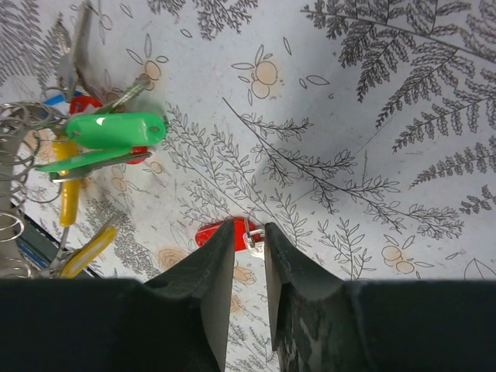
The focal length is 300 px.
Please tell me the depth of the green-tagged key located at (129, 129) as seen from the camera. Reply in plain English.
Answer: 15.5 cm, roughly.
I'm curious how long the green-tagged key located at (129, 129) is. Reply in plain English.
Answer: I make the green-tagged key located at (129, 129) about 5.0 cm.
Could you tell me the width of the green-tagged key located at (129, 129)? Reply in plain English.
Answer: Best guess: 1.8 cm.
